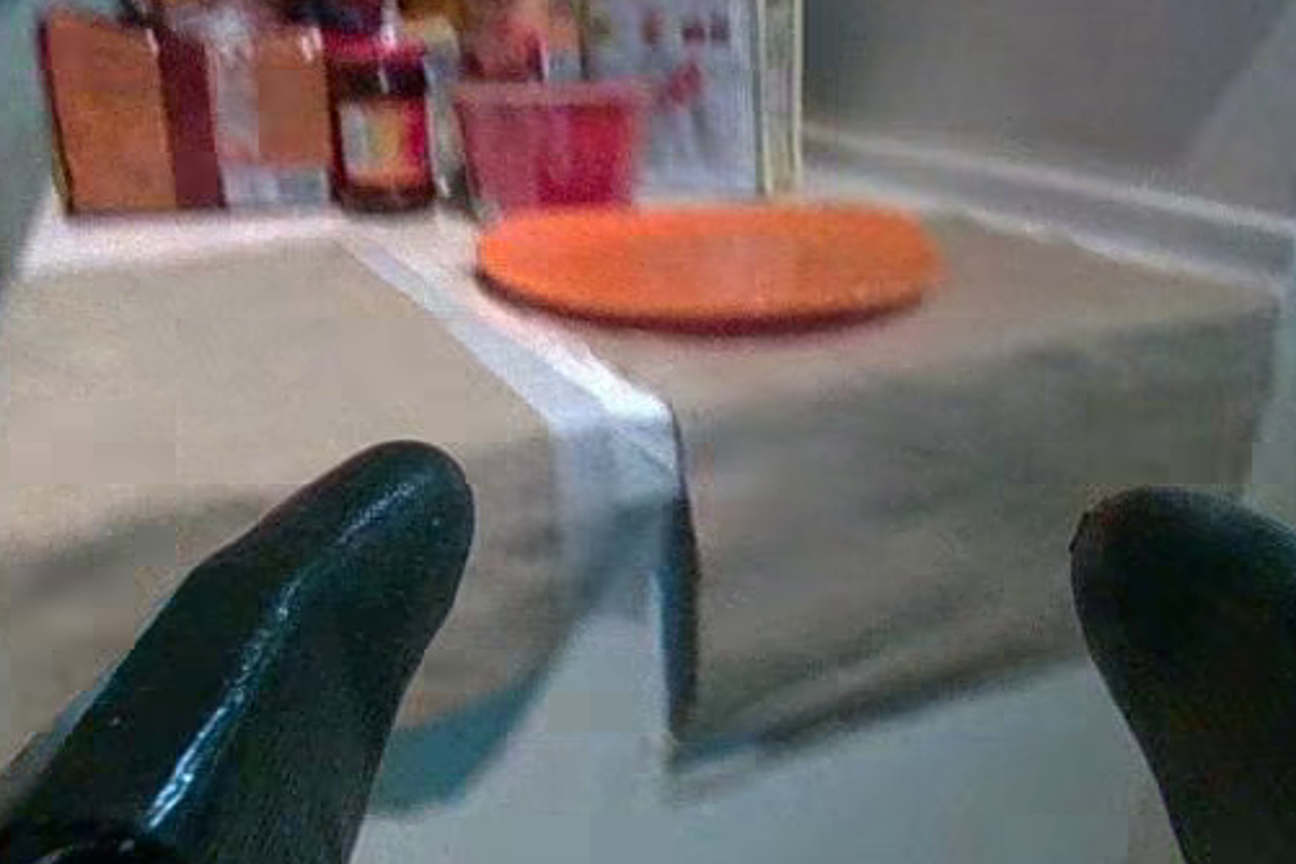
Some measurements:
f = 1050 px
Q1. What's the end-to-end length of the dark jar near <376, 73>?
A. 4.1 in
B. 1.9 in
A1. A

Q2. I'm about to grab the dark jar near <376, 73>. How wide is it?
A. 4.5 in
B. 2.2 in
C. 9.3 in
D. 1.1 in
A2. B

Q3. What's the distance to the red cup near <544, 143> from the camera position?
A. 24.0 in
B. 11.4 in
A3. A

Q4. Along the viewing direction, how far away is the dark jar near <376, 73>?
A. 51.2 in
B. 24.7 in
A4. B

